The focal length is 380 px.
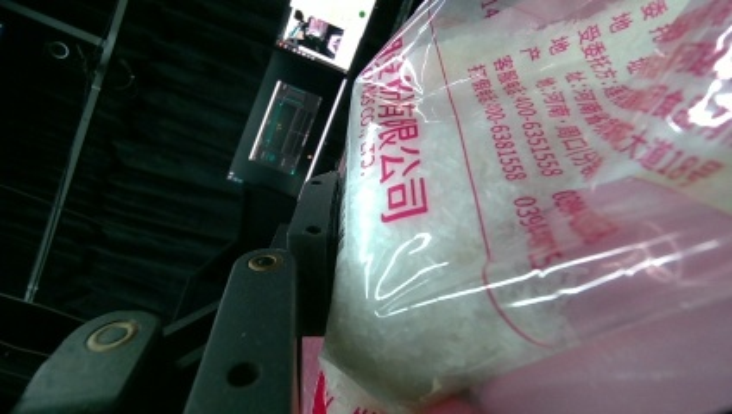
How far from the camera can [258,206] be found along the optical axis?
172.3 centimetres

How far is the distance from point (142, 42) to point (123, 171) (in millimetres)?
617

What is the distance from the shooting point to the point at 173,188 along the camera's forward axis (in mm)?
1847

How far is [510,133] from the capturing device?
9.6 centimetres

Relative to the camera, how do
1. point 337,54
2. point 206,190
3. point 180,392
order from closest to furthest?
1. point 180,392
2. point 337,54
3. point 206,190

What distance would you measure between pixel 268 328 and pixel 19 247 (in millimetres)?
2502

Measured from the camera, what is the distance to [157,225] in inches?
73.17

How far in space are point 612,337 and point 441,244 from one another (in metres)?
0.036

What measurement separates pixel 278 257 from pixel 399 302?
0.087 ft

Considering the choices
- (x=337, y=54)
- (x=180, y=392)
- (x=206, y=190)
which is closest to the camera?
(x=180, y=392)

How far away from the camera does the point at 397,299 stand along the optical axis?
7.8 cm

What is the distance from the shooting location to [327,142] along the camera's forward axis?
159.9cm

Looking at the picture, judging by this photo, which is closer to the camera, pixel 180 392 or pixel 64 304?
pixel 180 392

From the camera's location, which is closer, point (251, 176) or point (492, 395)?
point (492, 395)

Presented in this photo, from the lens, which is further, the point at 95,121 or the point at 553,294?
the point at 95,121

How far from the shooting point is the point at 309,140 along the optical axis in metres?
1.588

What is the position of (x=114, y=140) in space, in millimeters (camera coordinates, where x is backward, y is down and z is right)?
(-1798, -322, -1214)

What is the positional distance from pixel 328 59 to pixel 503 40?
60.64 inches

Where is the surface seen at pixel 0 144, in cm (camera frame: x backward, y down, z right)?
(-174.7, -29.6, -171.1)

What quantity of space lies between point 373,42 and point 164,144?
1.101 meters

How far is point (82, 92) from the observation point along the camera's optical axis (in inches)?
67.75

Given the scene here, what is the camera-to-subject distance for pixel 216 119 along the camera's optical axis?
179.3 centimetres

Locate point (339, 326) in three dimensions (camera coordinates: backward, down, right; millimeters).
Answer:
(-78, 25, -6)
